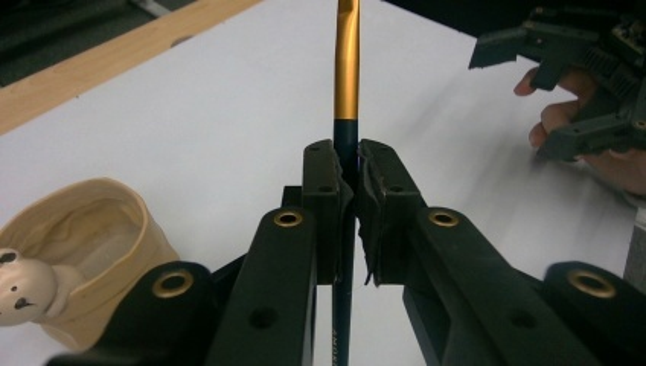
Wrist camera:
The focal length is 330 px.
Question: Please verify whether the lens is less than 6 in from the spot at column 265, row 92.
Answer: no

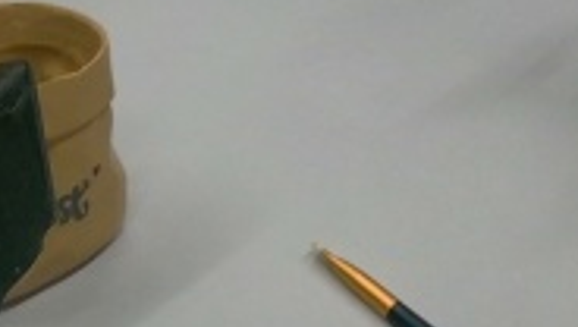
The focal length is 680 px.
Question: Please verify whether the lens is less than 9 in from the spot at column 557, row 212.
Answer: no

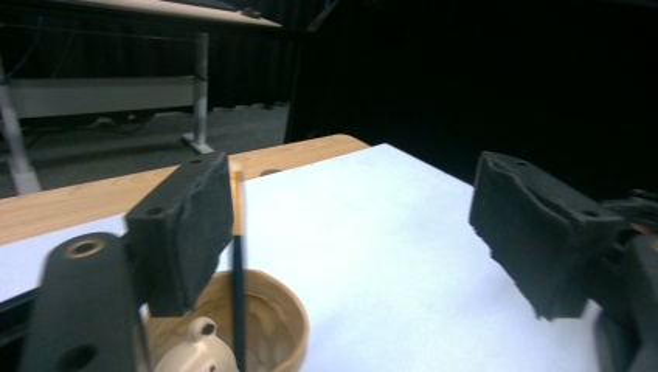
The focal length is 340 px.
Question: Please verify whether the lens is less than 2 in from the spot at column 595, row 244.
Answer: no

